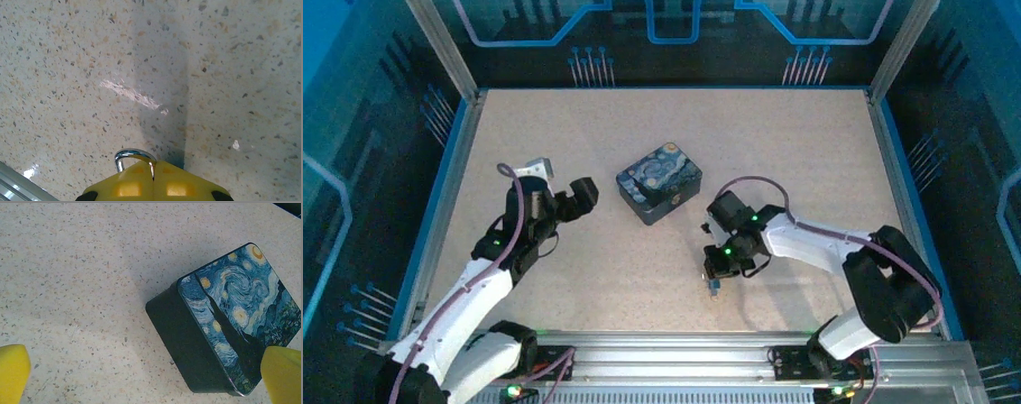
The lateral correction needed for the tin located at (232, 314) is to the right.
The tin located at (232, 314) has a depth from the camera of 25.5 cm.
